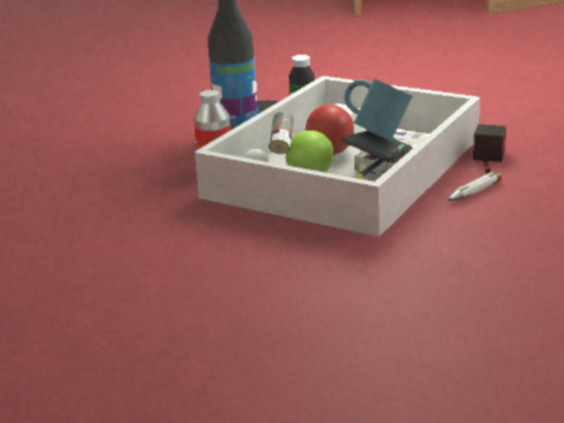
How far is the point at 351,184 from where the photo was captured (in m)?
1.29

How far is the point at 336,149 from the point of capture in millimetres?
1531

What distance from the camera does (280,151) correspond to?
4.726 ft

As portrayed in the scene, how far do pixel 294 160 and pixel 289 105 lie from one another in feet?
0.65

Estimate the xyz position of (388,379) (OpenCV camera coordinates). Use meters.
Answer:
(0.112, 0.176, 1.006)

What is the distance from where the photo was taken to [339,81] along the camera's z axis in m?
1.69

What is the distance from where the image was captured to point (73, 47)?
88.40 inches

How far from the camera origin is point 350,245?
4.199 ft

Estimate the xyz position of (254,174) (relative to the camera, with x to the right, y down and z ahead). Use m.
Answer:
(-0.039, -0.054, 1.368)

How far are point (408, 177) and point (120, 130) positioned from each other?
1.996 ft

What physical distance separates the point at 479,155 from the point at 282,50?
0.76 meters

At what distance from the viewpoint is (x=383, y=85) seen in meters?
1.43

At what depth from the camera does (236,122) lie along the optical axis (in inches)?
62.75

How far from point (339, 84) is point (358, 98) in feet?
0.14

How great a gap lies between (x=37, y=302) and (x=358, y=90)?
730 millimetres

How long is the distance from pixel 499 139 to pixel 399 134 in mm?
169

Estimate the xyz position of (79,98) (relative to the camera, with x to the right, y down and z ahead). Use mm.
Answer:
(-403, -226, 1902)

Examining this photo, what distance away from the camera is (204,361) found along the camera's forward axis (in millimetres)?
1055
